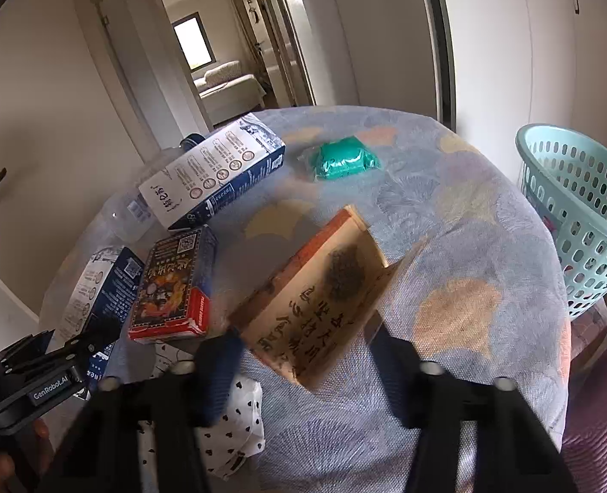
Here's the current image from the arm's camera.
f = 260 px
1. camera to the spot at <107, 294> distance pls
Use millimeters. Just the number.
159
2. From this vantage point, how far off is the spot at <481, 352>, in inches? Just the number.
3.9
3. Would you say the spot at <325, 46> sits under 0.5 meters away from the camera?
Nope.
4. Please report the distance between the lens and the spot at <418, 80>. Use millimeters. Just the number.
518
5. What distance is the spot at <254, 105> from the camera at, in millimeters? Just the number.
3285
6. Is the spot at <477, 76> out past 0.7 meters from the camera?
Nope.
